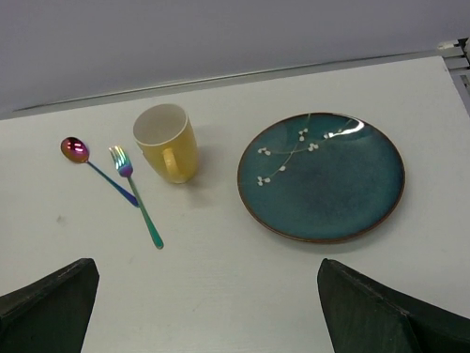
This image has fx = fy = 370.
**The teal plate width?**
21.4 cm

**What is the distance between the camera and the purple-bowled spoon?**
63.4 cm

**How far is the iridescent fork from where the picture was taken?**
57.3 cm

